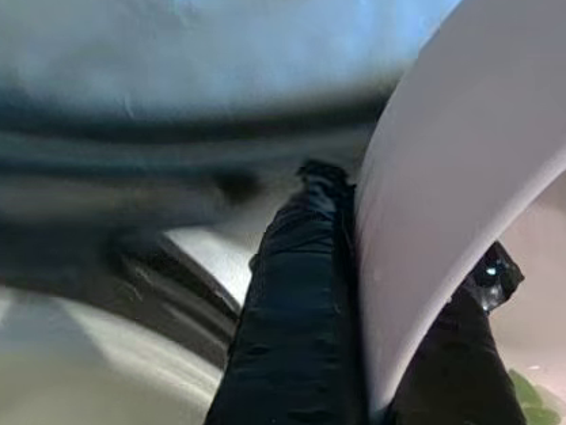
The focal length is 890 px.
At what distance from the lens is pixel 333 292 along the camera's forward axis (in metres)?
0.110

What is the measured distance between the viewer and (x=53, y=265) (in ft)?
0.766

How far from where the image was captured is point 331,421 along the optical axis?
0.288 feet

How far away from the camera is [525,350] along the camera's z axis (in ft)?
0.560

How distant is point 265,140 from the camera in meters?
0.235

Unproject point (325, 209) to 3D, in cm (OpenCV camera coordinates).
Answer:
(0.6, 0.0, 13.1)

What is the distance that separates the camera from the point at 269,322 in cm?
10.5

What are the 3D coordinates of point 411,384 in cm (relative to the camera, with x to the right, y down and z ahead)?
(1.4, 1.9, 9.5)

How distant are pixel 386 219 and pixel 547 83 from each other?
2.7 cm

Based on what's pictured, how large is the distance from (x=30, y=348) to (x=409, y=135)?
143 mm

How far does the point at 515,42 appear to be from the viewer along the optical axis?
0.342 ft

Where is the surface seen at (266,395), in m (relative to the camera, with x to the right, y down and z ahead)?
(-0.002, 0.019, 0.092)

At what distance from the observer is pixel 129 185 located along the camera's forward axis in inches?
8.68

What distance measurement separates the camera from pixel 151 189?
8.88 inches
